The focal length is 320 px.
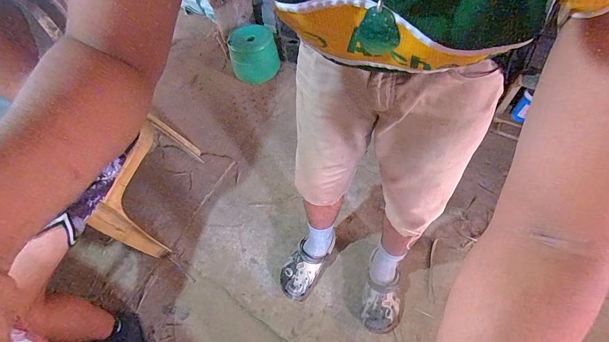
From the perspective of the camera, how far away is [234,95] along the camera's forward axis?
155.8 centimetres

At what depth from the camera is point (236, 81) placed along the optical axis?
1618mm

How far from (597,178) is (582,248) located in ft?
0.192

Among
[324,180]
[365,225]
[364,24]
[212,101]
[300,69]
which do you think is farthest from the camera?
[212,101]

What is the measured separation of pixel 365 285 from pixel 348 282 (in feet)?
0.204

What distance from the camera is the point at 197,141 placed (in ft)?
4.528

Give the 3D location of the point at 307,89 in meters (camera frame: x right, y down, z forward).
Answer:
(0.006, -0.150, 0.582)

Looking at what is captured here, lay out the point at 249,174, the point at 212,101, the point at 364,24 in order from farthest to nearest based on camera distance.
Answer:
the point at 212,101 > the point at 249,174 > the point at 364,24

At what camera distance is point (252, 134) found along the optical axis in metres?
1.465

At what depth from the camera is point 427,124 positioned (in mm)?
540

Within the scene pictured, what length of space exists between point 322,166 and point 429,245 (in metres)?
0.661

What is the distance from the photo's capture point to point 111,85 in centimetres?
29.0

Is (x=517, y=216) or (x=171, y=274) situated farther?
(x=171, y=274)

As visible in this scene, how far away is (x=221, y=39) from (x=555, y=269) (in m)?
1.686

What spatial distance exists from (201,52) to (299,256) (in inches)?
43.25

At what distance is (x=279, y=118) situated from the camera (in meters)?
1.514

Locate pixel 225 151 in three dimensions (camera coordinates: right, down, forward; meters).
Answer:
(-0.347, -0.085, 1.406)

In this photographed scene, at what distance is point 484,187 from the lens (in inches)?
47.90

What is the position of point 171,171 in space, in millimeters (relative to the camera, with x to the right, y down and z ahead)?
(-542, 3, 1304)

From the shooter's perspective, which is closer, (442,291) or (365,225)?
(442,291)

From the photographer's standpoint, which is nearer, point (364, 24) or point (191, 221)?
point (364, 24)

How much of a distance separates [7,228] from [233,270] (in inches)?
39.07

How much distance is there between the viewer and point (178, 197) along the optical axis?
4.160ft
